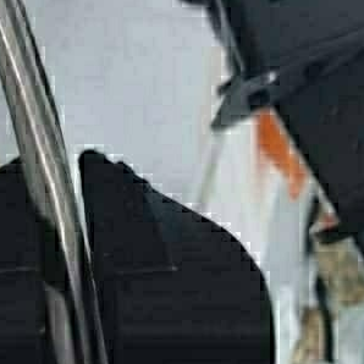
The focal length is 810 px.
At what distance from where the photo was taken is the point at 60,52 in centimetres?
37.9

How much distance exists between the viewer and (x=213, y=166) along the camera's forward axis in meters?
0.691

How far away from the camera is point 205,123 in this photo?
2.163ft

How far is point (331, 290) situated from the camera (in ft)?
4.706

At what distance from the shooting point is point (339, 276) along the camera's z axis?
4.660 feet
